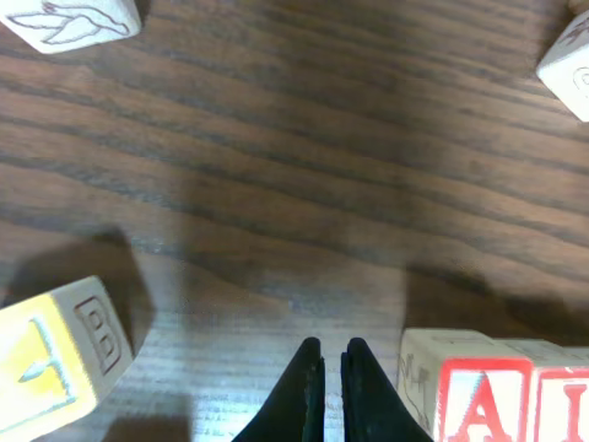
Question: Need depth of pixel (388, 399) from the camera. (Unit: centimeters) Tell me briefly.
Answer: Pixel (388, 399) appears at a camera distance of 6.7 cm.

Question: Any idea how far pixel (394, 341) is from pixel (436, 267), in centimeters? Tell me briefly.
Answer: Pixel (394, 341) and pixel (436, 267) sit about 3.0 cm from each other.

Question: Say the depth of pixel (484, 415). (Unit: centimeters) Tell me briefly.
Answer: Pixel (484, 415) sits 10.6 cm from the camera.

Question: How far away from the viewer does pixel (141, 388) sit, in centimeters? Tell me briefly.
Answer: Pixel (141, 388) lies at roughly 12.7 cm from the camera.

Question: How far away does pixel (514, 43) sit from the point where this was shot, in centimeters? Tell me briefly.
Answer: Seen from the camera, pixel (514, 43) lies at a depth of 14.0 cm.

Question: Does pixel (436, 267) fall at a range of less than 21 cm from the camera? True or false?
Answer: True.

